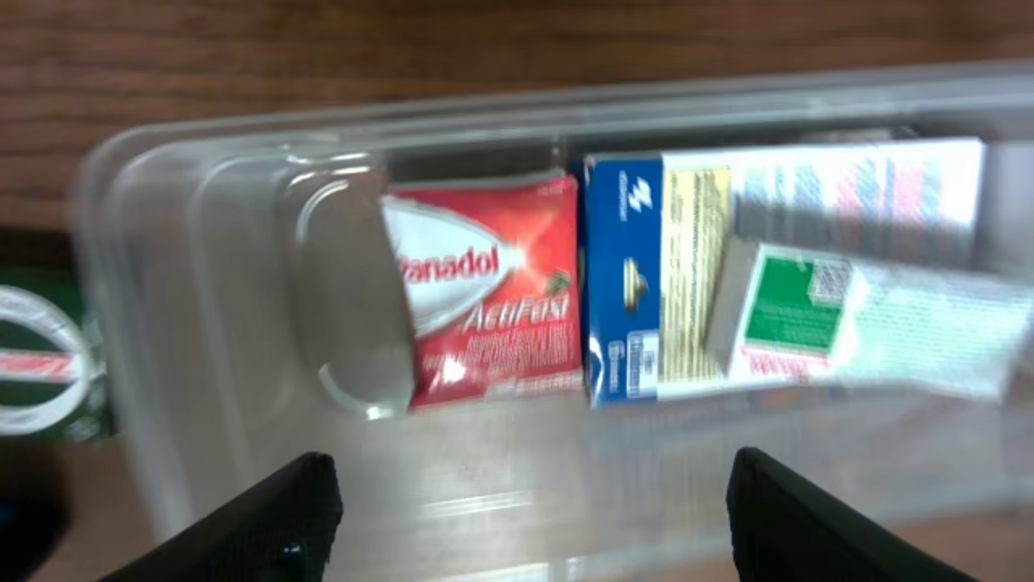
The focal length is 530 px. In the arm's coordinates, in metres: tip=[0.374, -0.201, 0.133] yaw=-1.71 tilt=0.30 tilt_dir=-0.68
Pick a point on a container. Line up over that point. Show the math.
Container: pixel (529, 490)
Spot straight below the gripper: (475, 330)
Offset right in the picture ≈ 0.029 m
Offset up in the picture ≈ -0.094 m
Picture right, in the arm's axes = (cos(yaw), sin(yaw)) = (cos(-1.71), sin(-1.71)) = (-0.139, -0.990)
Picture up, in the arm's axes = (-sin(yaw), cos(yaw)) = (0.990, -0.139)
Move = offset right × picture right + offset up × picture up = 0.029 × (-0.139, -0.990) + (-0.094) × (0.990, -0.139) = (-0.097, -0.016) m
Target = tip + move = (0.374, -0.201) + (-0.097, -0.016) = (0.277, -0.217) m
Length of the move = √((-0.097)² + (-0.016)²) = 0.098 m
Lined up before the move (within 0.02 m)? 0.098 ≥ 0.02, so no
